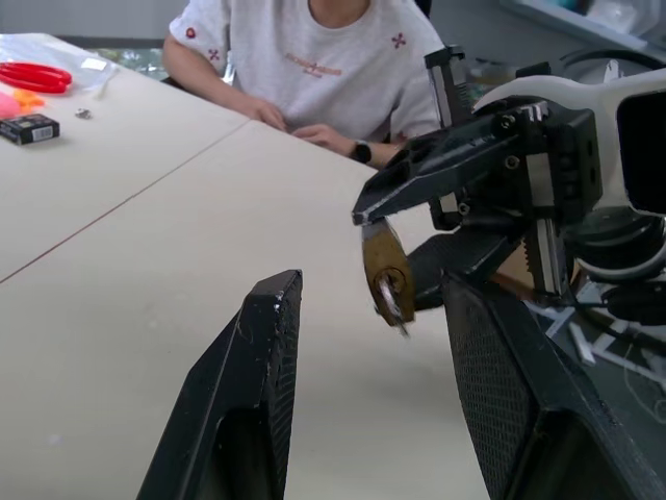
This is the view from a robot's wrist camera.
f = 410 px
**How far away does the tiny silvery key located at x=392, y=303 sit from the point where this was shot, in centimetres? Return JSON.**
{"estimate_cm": 10.4}

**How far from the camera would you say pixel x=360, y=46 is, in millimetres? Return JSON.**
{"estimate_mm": 773}

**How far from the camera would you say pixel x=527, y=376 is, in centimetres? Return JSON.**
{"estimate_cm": 6.0}

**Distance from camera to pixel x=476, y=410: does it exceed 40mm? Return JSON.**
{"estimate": true}

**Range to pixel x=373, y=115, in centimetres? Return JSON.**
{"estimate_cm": 82.3}

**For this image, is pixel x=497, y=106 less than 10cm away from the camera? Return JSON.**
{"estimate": false}

